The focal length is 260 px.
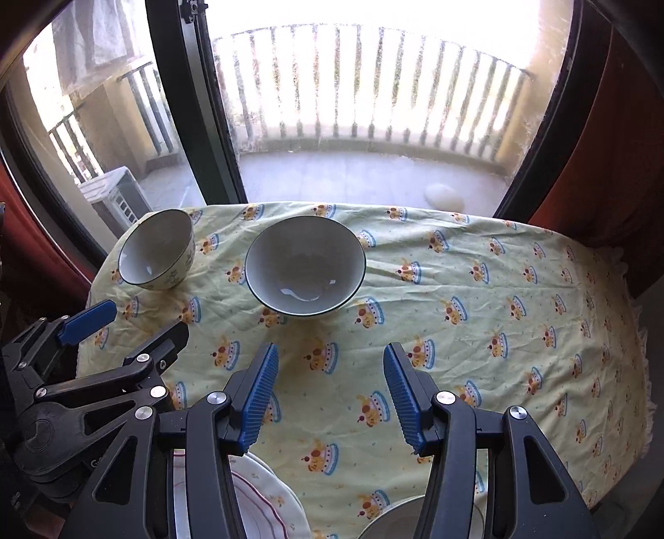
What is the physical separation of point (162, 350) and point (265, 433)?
0.569 ft

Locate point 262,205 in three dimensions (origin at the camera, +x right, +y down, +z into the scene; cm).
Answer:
(-11.1, -12.9, 39.6)

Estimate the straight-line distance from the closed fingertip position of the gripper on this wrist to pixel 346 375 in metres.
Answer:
0.155

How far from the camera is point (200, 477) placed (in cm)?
4.2

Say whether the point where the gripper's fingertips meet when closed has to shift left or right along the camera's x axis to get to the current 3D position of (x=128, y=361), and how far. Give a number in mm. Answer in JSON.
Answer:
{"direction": "left", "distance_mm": 96}

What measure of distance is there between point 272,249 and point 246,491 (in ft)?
0.845

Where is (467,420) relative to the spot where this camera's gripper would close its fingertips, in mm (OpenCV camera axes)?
(42, 6, -66)

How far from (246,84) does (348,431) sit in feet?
1.968

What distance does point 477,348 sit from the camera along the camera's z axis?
28.1 centimetres

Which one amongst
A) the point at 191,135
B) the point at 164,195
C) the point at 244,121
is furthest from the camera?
the point at 164,195

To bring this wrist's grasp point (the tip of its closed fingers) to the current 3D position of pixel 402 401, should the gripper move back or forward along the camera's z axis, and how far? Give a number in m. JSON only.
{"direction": "back", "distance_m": 0.044}

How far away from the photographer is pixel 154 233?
0.309m

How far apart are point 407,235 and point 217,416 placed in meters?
0.356

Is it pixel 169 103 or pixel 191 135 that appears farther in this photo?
pixel 191 135

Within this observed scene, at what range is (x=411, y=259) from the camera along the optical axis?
34.9 centimetres

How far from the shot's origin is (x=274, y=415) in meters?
0.243

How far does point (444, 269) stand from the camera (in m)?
0.340

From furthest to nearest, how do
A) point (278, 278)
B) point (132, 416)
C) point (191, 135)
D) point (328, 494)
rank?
1. point (191, 135)
2. point (278, 278)
3. point (328, 494)
4. point (132, 416)

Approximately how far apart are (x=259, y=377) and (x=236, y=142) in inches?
22.53

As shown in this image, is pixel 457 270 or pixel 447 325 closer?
pixel 447 325

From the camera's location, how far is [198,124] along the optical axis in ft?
1.225

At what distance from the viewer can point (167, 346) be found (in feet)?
0.384

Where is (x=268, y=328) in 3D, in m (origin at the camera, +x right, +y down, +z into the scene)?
(-0.073, 0.053, 0.294)

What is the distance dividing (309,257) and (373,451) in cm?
23.2

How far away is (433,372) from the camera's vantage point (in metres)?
0.269

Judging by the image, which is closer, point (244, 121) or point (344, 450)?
point (344, 450)

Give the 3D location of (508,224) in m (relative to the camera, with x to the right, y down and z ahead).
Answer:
(0.335, -0.111, 0.386)
